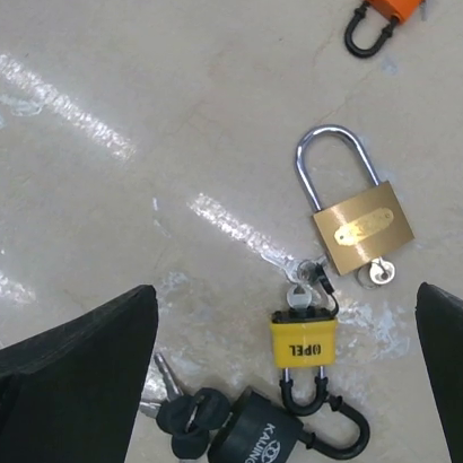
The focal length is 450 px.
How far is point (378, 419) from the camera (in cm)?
34.8
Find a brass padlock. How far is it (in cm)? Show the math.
Location: (365, 227)
Edges: (317, 126), (388, 281)
Apparent size = sqrt((388 - 317)**2 + (281 - 126)**2) = 170 px
Actual size ~ 13.3 cm
Depth = focal length * actual size / apparent size = 450 * 13.3 / 170 = 35.2 cm
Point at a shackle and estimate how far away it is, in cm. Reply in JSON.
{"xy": [344, 134], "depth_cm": 34.9}
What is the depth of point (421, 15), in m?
0.362
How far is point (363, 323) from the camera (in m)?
0.348
